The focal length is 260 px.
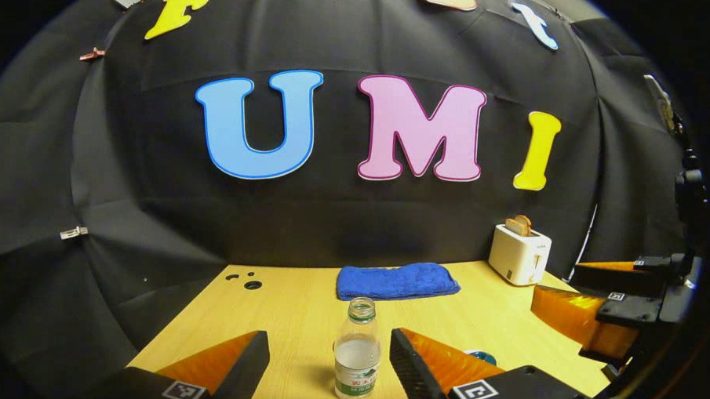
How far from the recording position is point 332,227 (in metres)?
0.679

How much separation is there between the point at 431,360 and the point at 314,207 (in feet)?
1.902

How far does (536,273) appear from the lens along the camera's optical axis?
1.921ft

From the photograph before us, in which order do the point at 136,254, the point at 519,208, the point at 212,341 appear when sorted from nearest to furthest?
1. the point at 212,341
2. the point at 136,254
3. the point at 519,208

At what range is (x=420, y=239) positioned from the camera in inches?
28.20

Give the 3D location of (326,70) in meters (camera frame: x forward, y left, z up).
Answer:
(0.543, 0.060, 0.365)

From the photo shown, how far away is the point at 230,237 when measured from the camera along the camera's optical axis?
25.92 inches

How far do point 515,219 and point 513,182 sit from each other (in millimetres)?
141

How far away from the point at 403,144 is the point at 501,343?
1.895 ft

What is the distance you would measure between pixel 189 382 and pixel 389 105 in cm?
64.9

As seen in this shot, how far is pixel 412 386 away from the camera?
0.090m

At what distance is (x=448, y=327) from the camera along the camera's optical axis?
0.464 metres

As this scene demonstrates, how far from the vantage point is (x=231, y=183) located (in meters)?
0.605

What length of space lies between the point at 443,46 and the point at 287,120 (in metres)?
0.492

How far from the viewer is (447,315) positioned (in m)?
0.509

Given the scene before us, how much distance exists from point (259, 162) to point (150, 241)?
447 millimetres

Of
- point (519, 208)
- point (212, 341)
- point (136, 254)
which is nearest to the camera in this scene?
point (212, 341)

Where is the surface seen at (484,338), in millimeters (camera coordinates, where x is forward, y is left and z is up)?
(410, -291, -327)

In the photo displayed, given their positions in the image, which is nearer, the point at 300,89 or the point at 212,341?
the point at 212,341

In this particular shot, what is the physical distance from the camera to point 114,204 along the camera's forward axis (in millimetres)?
476

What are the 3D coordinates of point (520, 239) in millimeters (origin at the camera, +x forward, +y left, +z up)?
(617, -493, -120)
